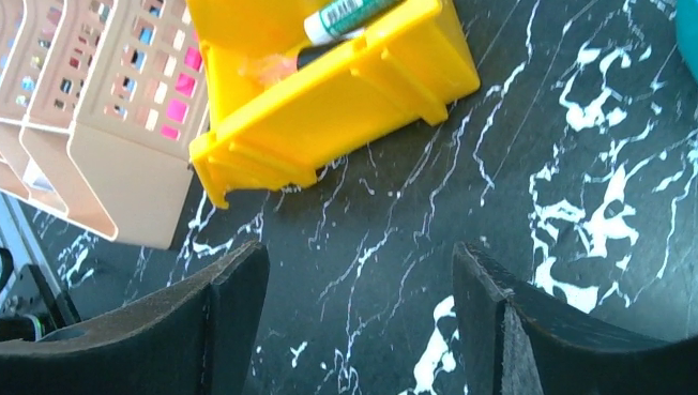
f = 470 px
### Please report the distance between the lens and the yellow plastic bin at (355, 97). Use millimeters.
217mm

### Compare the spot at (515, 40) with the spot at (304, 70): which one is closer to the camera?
The spot at (304, 70)

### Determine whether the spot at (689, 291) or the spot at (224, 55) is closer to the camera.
The spot at (689, 291)

